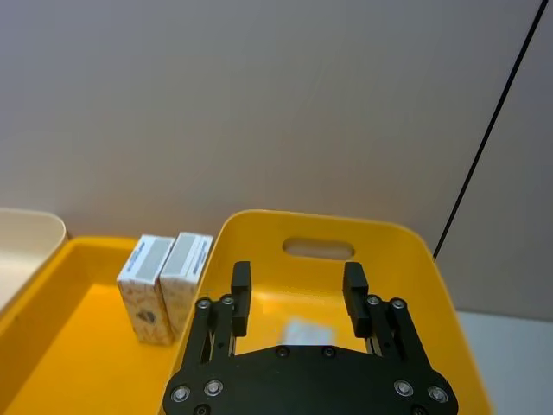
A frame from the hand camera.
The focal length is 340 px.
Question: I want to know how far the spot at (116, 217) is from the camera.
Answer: Approx. 392 mm

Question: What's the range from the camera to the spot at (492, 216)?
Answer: Approx. 334 mm

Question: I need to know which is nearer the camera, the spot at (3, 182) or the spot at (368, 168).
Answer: The spot at (368, 168)

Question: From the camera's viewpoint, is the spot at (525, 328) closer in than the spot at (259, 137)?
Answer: No

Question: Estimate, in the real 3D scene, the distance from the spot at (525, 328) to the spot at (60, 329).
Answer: Approx. 530 mm

